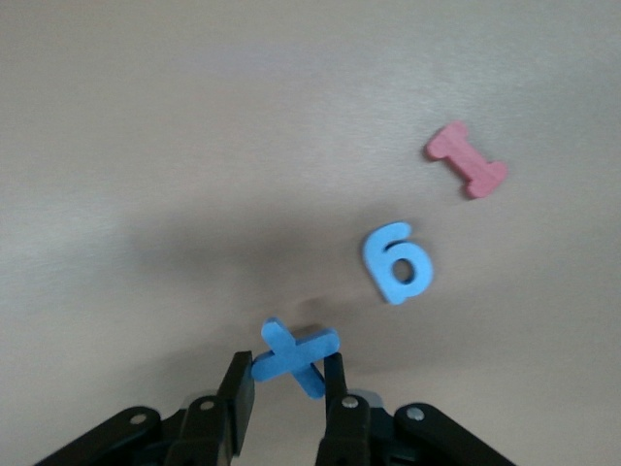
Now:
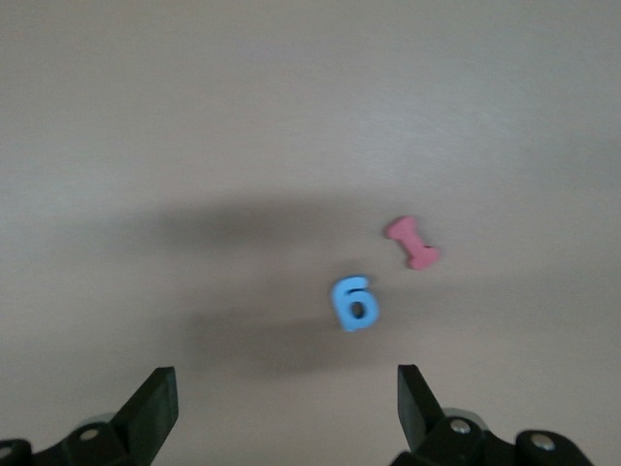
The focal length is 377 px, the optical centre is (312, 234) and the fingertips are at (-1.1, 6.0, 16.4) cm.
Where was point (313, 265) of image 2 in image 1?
[329, 218]
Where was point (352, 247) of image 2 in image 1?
[381, 183]
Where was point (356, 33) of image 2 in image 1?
out of view
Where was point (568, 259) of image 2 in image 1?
out of view
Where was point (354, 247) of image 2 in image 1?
[384, 182]
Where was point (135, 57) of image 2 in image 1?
out of view
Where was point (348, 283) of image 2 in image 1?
[384, 235]
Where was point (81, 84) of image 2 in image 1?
out of view
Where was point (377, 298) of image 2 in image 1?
[427, 250]
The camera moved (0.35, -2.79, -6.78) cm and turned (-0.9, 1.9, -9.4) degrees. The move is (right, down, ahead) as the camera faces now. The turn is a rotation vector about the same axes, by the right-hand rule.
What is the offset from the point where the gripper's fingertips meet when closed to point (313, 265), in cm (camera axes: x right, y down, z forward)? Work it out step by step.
Same point in image 1: (329, 218)
Lens distortion: small
Without the rotation = (329, 218) rotated by (0.9, -1.9, 9.4) degrees = (319, 214)
Shift in y = 214 - 265 = -51 px
Pixels from centre = 214 - 234 = -20 px
Depth = (focal length × move down - pixels from centre × move ahead) / shift = (377 × (-2.79) - (-20) × (-6.78)) / (-51) = (-1051.83 - 135.6) / (-51) = -1187.43 / (-51) = 23.3 cm
Right of the camera = (x - centre x) × depth / focal length = (313 - 312) × 23.3 / 377 = 0.1 cm
Down from the camera = (y - centre y) × depth / focal length = (265 - 234) × 23.3 / 377 = 1.9 cm
From the fingertips = (right, down, depth) - fingertips = (0.1, 1.9, 23.3) - (-1.1, 6.0, 16.4) = (1.2, -4.1, 6.9) cm
Is that point where the fingertips would close? no
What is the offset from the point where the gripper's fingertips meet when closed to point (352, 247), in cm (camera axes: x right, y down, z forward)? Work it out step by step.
Same point in image 1: (381, 183)
Lens distortion: small
Without the rotation = (381, 183) rotated by (0.9, -1.9, 9.4) degrees = (376, 188)
Shift in y = 188 - 247 = -59 px
Pixels from centre = 188 - 234 = -46 px
Depth = (focal length × move down - pixels from centre × move ahead) / shift = (377 × (-2.79) - (-46) × (-6.78)) / (-59) = (-1051.83 - 311.88) / (-59) = -1363.71 / (-59) = 23.1 cm
Right of the camera = (x - centre x) × depth / focal length = (352 - 312) × 23.1 / 377 = 2.5 cm
Down from the camera = (y - centre y) × depth / focal length = (247 - 234) × 23.1 / 377 = 0.8 cm
From the fingertips = (right, down, depth) - fingertips = (2.5, 0.8, 23.1) - (-1.1, 6.0, 16.4) = (3.6, -5.2, 6.7) cm
Is that point where the fingertips would close? no
